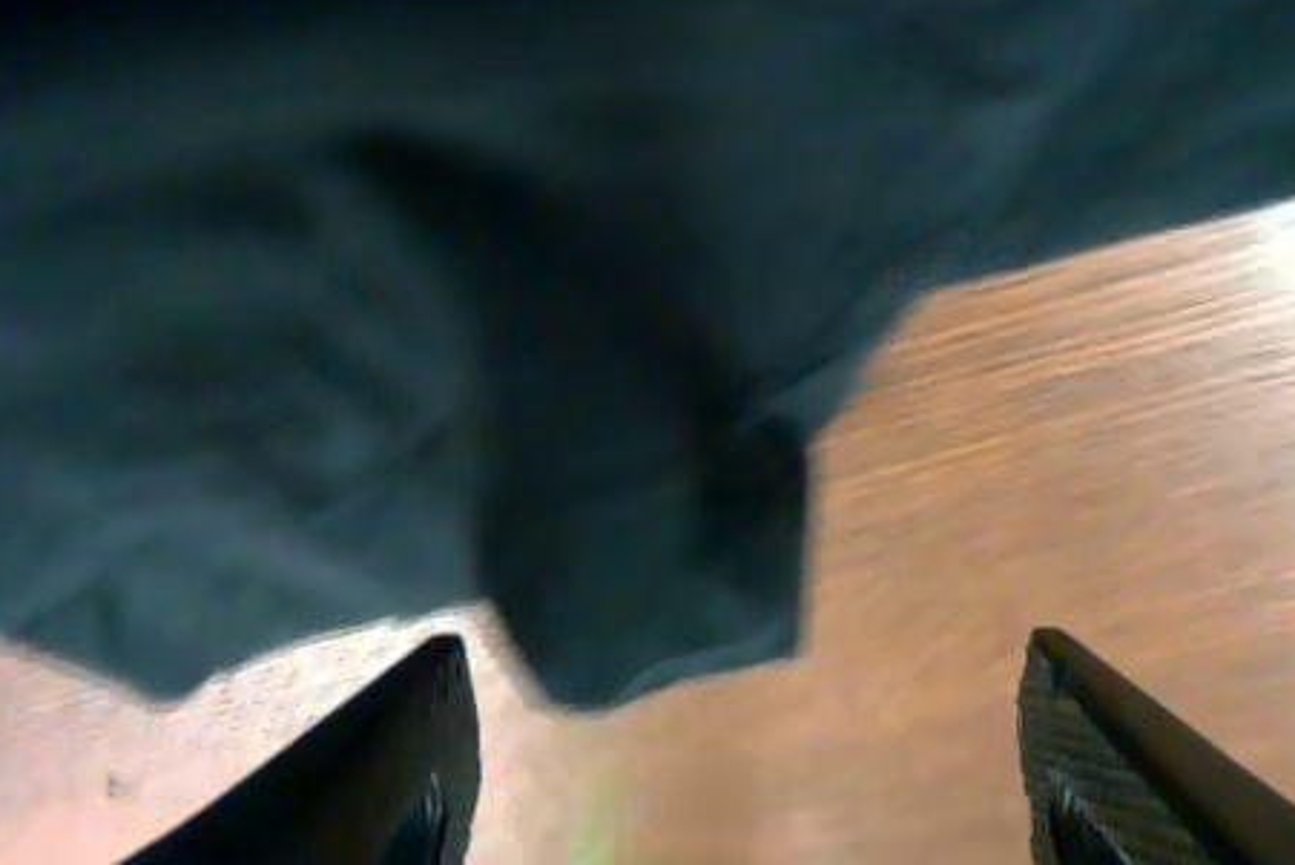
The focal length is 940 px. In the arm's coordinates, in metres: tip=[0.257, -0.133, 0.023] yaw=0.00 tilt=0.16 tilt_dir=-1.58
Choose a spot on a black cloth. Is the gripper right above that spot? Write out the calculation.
Black cloth: pixel (653, 584)
Going straight down, the gripper lands at: (751, 460)
Error right in the image: about -0.014 m
Error up in the image: about -0.022 m
Image right, in the arm's axes = (cos(yaw), sin(yaw)) = (cos(0.00), sin(0.00)) = (1.000, 0.000)
Image up, in the arm's axes = (-sin(yaw), cos(yaw)) = (0.000, 1.000)
Move = error right * image right + error up * image up = -0.014 * (1.000, 0.000) + (-0.022) * (0.000, 1.000) = (-0.014, -0.022) m
Target = tip + move = (0.257, -0.133) + (-0.014, -0.022) = (0.243, -0.155) m
Distance to move = sqrt((-0.014)^2 + (-0.022)^2) = 0.026 m
Lined up (within 0.02 m)? 0.026 >= 0.02, so no
